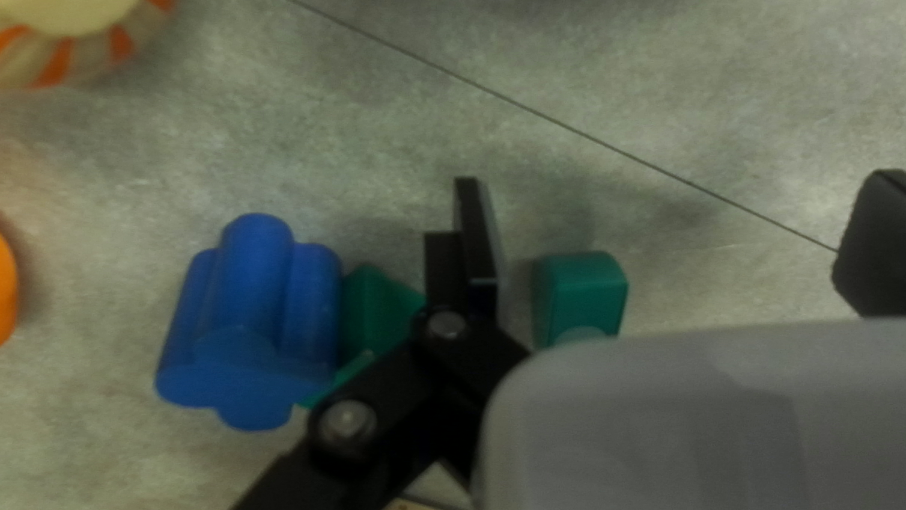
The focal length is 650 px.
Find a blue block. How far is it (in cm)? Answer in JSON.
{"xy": [250, 344], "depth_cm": 15.8}
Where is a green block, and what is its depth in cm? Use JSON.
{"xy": [578, 281], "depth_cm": 17.4}
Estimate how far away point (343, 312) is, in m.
0.18
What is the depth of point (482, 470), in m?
0.07
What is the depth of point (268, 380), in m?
0.17
